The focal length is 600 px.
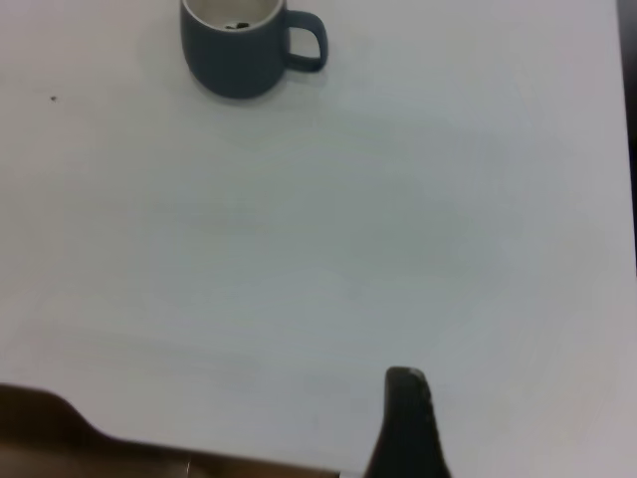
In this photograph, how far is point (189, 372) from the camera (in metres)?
0.456

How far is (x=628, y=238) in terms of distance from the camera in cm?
52.2

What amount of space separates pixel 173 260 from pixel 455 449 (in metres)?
0.260

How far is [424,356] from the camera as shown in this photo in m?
0.473

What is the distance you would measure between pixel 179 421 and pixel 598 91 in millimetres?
477

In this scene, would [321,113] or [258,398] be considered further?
[321,113]

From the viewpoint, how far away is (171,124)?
53.3cm

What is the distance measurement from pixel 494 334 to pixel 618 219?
159mm

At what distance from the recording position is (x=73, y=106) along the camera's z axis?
1.750 feet

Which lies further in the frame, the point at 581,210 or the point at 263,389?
the point at 581,210

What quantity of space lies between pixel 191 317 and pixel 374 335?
14.4cm

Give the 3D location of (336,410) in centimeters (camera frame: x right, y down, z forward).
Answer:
(1.8, 12.5, 45.4)

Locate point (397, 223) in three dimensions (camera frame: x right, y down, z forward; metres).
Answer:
(0.072, -0.017, 0.513)

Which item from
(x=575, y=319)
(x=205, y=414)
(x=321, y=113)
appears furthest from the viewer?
(x=321, y=113)

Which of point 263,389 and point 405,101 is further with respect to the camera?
point 405,101

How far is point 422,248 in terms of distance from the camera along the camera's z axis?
1.661 feet

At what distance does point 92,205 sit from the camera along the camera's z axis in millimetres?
500

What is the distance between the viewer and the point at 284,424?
0.447 m

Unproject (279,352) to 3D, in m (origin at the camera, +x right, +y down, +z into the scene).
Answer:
(-0.026, 0.083, 0.466)

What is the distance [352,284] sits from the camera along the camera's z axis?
490mm

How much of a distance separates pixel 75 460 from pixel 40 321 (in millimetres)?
107

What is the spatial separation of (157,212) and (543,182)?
0.335m

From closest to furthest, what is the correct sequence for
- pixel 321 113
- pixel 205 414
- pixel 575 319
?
1. pixel 205 414
2. pixel 575 319
3. pixel 321 113
